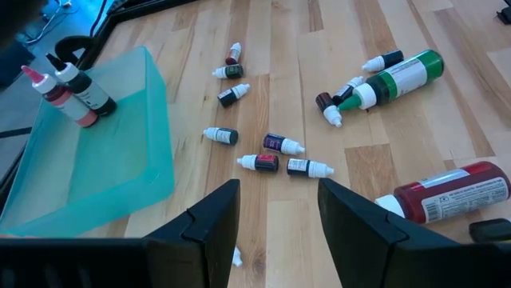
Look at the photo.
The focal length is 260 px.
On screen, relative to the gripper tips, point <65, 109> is higher.
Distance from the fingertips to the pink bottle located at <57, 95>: 42.3 cm.
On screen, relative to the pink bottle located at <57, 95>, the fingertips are lower.
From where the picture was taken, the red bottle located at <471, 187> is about 20.3 cm away.
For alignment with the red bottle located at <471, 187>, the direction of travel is right.
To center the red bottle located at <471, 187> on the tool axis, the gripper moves 16.0 cm to the right and 4.5 cm down.
